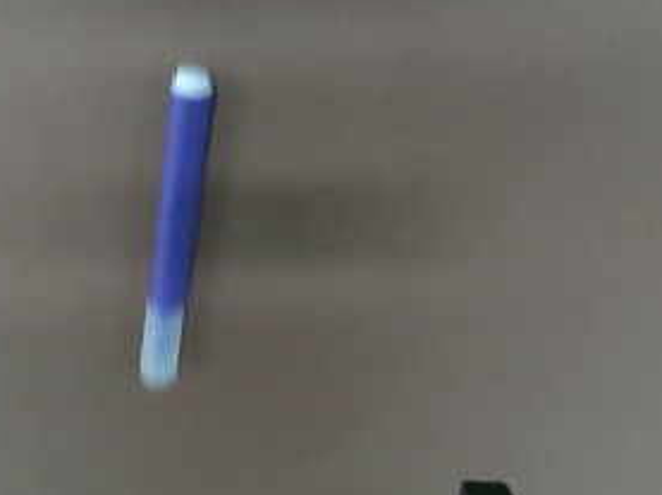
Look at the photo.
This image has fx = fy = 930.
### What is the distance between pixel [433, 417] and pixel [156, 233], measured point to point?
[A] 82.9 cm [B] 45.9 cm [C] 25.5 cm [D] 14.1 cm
D

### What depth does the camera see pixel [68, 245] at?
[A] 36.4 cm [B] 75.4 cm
A

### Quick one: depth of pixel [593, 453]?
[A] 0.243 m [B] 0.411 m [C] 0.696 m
B

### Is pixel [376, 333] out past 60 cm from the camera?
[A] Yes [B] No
B

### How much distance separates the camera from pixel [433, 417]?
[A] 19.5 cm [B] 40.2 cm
B

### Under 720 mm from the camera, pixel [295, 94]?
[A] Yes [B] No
A

